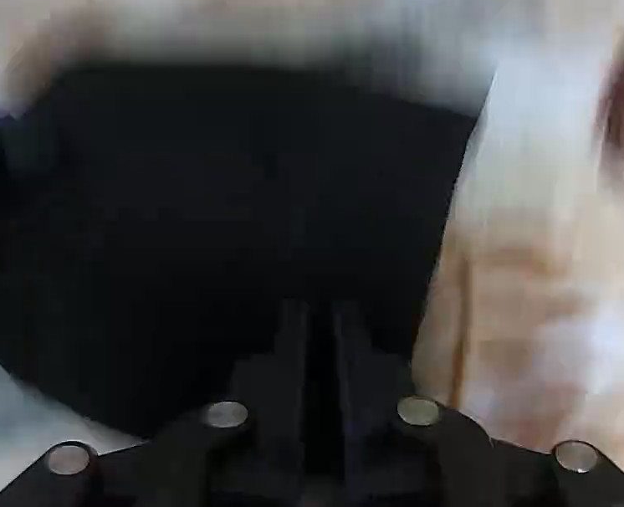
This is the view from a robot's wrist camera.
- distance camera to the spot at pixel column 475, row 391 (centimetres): 14.4
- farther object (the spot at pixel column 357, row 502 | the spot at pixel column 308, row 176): spot at pixel column 308, row 176
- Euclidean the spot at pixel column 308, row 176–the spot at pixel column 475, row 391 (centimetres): 8.8
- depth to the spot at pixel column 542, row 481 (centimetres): 6.9
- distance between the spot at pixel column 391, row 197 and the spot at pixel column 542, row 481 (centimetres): 11.0
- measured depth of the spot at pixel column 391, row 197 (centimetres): 16.4
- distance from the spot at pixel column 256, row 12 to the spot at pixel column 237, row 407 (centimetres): 25.9
